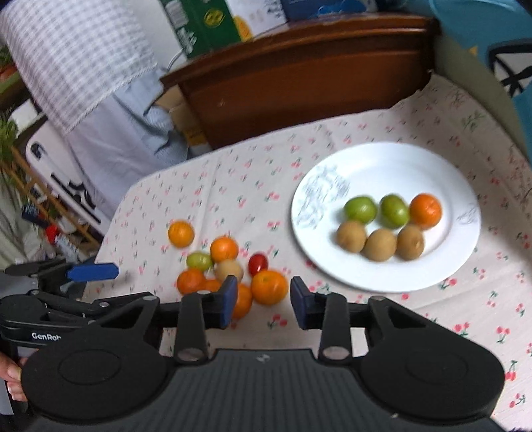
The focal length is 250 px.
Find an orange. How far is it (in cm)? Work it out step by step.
Position in the image: (268, 284)
Endpoints: (269, 270), (269, 305)
Apparent size = 305 − 270 = 35 px
Actual size ≈ 3.1 cm
Distance = focal length × actual size ÷ apparent size = 250 × 3.1 ÷ 35 = 22.1 cm
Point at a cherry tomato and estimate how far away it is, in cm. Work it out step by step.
Position in the image: (257, 263)
Endpoints: (248, 267), (266, 258)
Apparent size = √((266 − 248)² + (267 − 258)²) = 20 px
Actual size ≈ 2.0 cm
Distance = focal length × actual size ÷ apparent size = 250 × 2.0 ÷ 20 = 25.0 cm
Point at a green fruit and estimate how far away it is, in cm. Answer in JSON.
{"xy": [361, 209], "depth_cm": 21.9}
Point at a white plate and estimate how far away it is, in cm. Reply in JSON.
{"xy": [375, 170], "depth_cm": 27.7}
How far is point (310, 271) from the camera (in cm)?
22.7
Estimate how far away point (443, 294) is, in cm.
16.2
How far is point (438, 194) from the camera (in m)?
0.22
